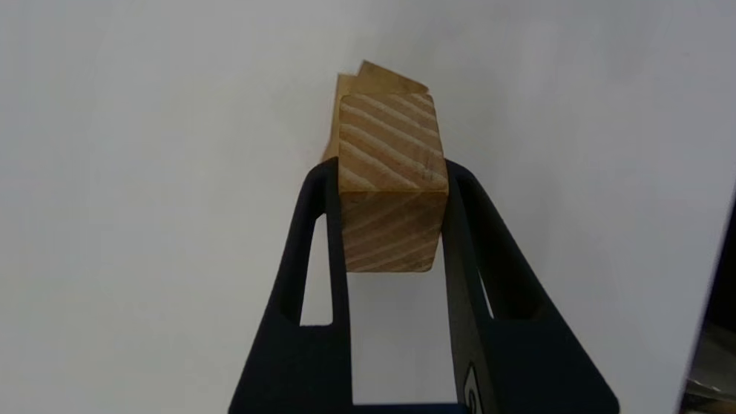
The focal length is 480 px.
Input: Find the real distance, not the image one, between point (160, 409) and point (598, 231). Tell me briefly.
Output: I'd say 244 millimetres.
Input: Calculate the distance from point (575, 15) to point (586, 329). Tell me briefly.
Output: Straight line: 159 millimetres.
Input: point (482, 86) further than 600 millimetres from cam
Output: no
